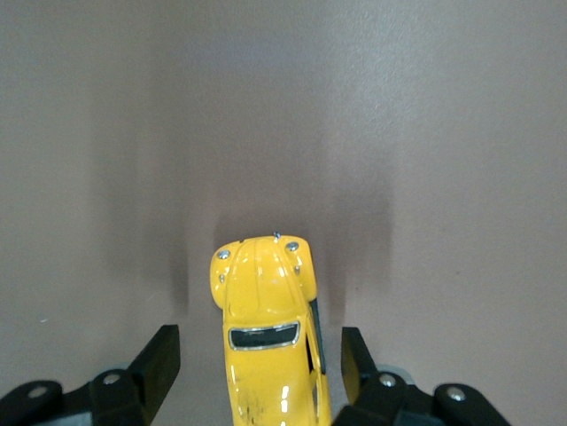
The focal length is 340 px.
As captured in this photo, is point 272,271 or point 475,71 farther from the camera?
point 475,71

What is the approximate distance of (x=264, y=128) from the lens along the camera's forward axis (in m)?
0.168

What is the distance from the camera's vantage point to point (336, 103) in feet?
0.543

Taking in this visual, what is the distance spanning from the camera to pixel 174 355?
0.486 feet

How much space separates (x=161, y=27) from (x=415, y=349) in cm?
20.3

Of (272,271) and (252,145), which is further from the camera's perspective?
(252,145)

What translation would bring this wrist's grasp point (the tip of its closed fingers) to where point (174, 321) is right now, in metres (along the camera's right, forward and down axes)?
(-0.047, 0.012, -0.004)

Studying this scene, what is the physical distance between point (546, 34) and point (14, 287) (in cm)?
29.3

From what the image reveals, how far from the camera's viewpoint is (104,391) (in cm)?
10.4

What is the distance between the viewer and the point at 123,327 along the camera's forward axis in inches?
7.00

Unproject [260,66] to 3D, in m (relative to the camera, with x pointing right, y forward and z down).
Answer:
(-0.013, 0.166, -0.072)

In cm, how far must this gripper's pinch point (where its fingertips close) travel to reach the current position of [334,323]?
3.7

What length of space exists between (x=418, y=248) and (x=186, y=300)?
11.9cm

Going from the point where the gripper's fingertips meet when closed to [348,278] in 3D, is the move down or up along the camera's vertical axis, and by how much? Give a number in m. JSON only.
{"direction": "up", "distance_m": 0.028}

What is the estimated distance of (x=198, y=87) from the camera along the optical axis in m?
0.168

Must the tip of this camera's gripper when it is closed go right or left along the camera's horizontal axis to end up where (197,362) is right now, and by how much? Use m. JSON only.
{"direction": "left", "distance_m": 0.035}

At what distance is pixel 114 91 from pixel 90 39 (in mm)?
28

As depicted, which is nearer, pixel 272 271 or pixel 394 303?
pixel 272 271

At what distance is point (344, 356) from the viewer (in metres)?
0.144

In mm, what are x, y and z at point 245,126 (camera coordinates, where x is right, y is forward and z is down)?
(-20, 168, -43)

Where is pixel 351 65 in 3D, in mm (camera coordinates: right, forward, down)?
(31, 164, -72)

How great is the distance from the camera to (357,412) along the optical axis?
89 millimetres

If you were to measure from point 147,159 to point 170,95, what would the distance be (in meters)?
0.034

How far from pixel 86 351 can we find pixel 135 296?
0.041 metres

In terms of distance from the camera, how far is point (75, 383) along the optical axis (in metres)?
0.181
